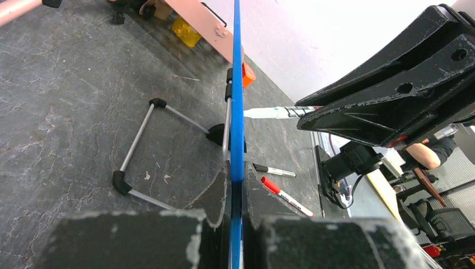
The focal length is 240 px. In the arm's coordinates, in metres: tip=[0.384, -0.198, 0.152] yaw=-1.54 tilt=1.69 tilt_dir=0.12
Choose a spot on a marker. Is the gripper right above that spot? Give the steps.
Marker: at (261, 168)
Where the gripper would land: (140, 245)
Gap right in the picture: about 0.169 m
Gap up in the picture: about 0.184 m
Picture right, in the arm's axes = (cos(yaw), sin(yaw)) = (cos(-1.54), sin(-1.54)) = (0.031, -1.000)
Picture up, in the arm's axes = (-sin(yaw), cos(yaw)) = (1.000, 0.031)
Move = gap right * picture right + gap up * picture up = 0.169 * (0.031, -1.000) + 0.184 * (1.000, 0.031) = (0.189, -0.163) m
New position = tip + move = (0.384, -0.198) + (0.189, -0.163) = (0.573, -0.361) m
Length of the move = sqrt(0.189^2 + (-0.163)^2) = 0.250 m
Lined up (within 0.02 m)? 0.250 >= 0.02, so no
